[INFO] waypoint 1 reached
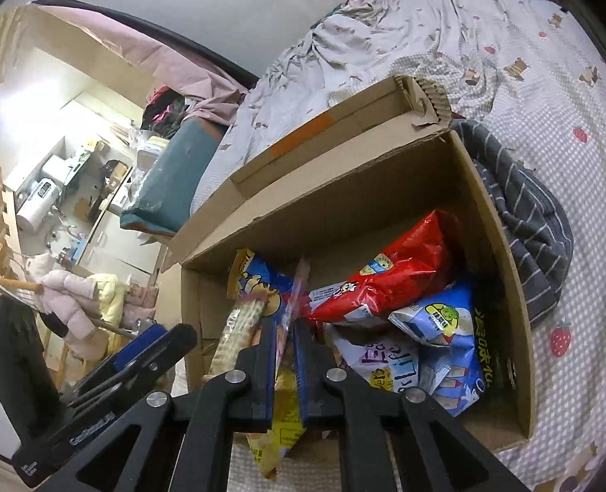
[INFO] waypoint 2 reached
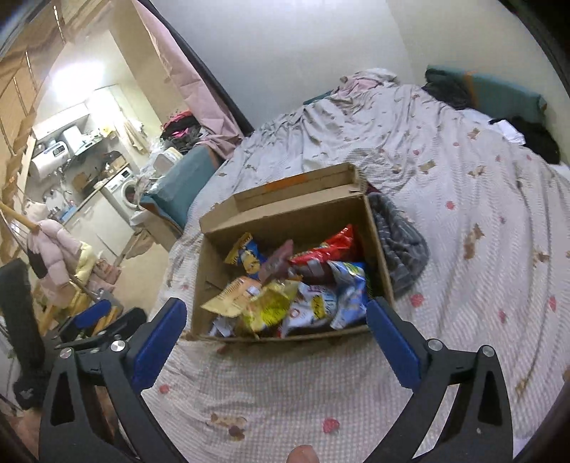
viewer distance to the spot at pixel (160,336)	7.8 cm
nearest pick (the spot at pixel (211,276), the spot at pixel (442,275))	the spot at pixel (442,275)
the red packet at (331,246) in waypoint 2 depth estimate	28.3 cm
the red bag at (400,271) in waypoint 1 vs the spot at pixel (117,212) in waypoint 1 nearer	the red bag at (400,271) in waypoint 1
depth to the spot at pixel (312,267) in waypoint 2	28.5 cm
